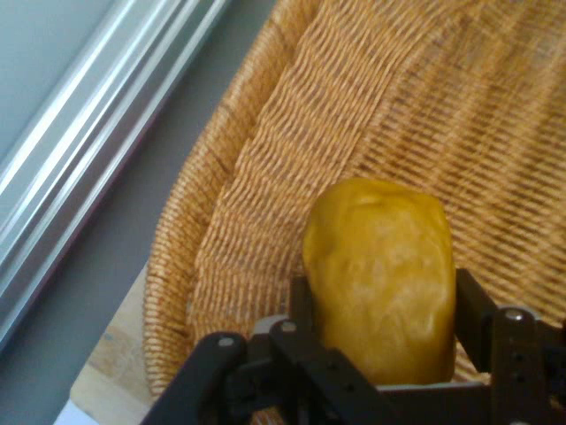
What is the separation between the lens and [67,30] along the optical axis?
46.1 cm

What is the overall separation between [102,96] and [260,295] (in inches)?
11.10

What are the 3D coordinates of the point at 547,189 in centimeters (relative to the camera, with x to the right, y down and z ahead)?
(12.6, -1.1, 25.8)

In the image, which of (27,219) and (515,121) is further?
(27,219)

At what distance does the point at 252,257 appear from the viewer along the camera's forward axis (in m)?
0.263

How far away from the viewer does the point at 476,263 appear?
0.836 feet

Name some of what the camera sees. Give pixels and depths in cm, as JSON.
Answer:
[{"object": "woven basket", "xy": [264, 150], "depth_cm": 26.6}, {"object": "yellow potato-like vegetable", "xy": [382, 275], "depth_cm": 15.7}]

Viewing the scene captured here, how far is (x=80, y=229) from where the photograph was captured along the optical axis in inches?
18.12

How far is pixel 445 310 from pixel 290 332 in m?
0.051

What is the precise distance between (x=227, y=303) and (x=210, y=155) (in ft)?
0.230

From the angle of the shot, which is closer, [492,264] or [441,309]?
[441,309]

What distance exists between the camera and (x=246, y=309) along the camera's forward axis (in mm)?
255

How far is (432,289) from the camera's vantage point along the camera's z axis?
15.7 cm

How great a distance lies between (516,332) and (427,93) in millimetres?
188

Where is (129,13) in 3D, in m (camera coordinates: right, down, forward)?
(-0.136, -0.175, 0.476)

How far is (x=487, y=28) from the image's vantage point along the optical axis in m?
0.294

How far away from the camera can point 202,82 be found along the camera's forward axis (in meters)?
0.496
